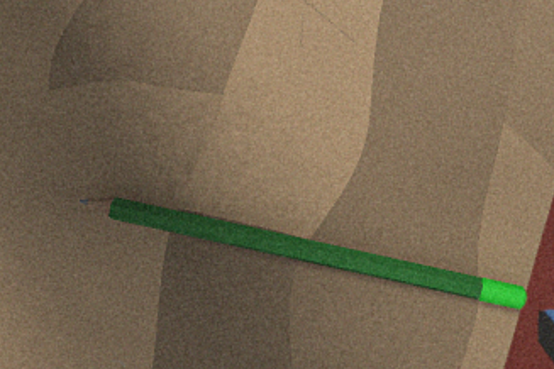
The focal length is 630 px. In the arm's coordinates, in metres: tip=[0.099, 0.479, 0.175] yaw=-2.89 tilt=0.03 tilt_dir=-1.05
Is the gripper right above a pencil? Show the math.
Pencil: pixel (310, 251)
Going straight down, the gripper lands at: (287, 215)
Error right in the image ≈ 0.008 m
Error up in the image ≈ -0.009 m
Image right, in the arm's axes = (cos(yaw), sin(yaw)) = (cos(-2.89), sin(-2.89)) = (-0.969, -0.249)
Image up, in the arm's axes = (-sin(yaw), cos(yaw)) = (0.249, -0.969)
Move = error right · image right + error up · image up = 0.008 · (-0.969, -0.249) + (-0.009) · (0.249, -0.969) = (-0.010, 0.007) m
New position = tip + move = (0.099, 0.479) + (-0.010, 0.007) = (0.089, 0.486) m
Length of the move = √((-0.010)² + 0.007²) = 0.012 m
Lined up (within 0.02 m)? 0.012 < 0.02, so yes
